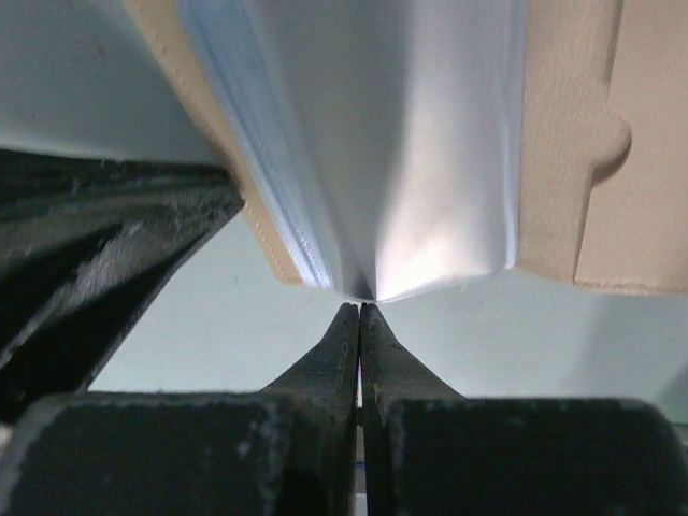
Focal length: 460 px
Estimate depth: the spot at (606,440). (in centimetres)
Around 3.2 cm
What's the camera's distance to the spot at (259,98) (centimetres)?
Around 11.0 cm
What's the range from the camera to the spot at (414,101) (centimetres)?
Around 10.5 cm
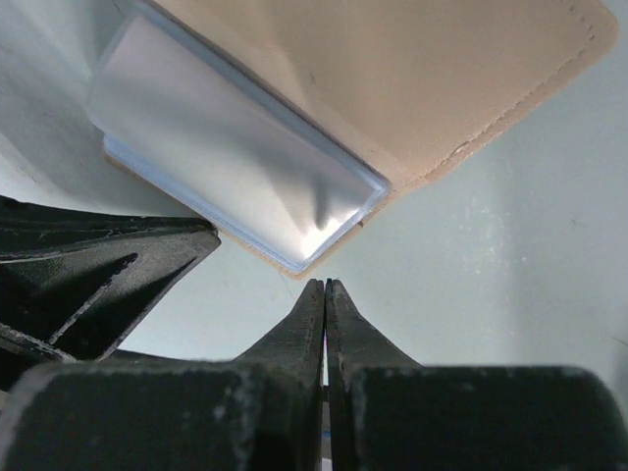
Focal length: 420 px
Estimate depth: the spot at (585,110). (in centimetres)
Around 10.5 cm
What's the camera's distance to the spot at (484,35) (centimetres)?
Around 9.6 cm
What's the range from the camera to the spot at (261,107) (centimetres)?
Around 13.1 cm
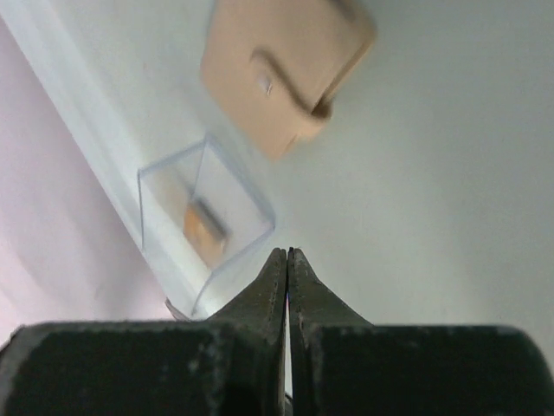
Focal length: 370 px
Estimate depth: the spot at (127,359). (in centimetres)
Around 3.3 cm
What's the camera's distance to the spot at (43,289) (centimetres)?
Around 80.1 cm
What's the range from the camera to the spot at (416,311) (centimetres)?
Around 21.8 cm
